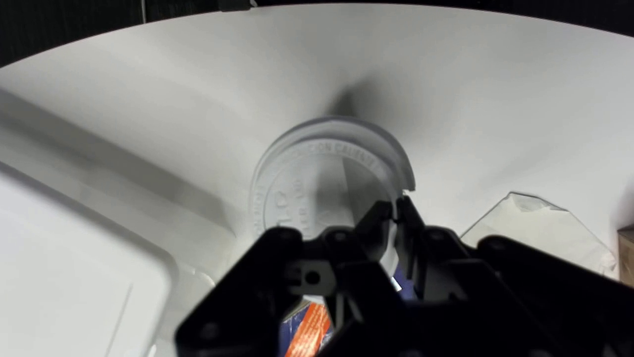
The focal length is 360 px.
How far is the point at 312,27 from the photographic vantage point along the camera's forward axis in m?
0.314

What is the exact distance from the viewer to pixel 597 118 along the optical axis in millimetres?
310

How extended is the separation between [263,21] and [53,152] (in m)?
0.241

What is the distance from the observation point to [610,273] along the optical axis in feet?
1.089

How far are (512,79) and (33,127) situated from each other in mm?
445

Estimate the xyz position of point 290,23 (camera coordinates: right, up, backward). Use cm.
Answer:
(-2.6, 13.6, -31.5)

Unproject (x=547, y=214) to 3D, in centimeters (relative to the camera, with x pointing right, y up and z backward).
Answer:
(20.5, -3.1, -32.8)

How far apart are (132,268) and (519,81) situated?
0.331 metres

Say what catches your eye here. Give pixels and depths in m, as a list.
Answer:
- white lid [309,190]: 0.195 m

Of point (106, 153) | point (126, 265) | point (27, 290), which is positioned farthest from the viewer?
point (106, 153)

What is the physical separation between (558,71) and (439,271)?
27.9 cm

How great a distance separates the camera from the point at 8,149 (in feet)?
1.178

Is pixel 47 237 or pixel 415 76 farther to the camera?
pixel 415 76

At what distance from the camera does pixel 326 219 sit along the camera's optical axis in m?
0.196

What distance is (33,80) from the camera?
1.140ft

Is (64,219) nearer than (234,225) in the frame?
Yes

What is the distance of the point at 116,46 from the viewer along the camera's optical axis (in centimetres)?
33.4

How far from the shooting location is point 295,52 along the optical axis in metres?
0.319
